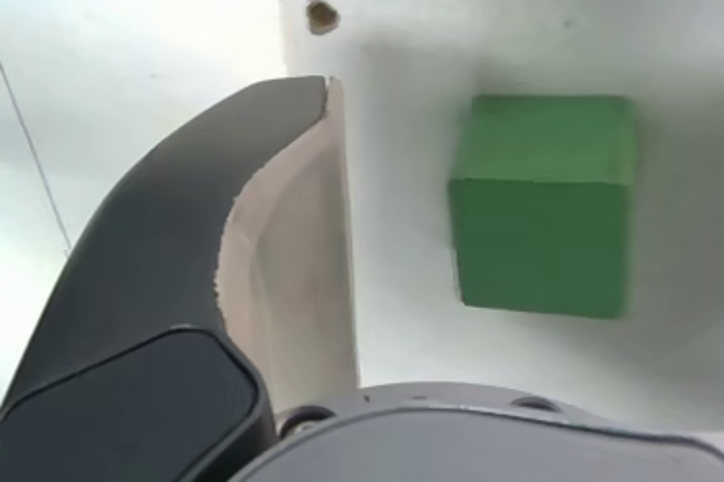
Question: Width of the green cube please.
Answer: 39 mm.

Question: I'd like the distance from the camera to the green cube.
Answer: 168 mm.

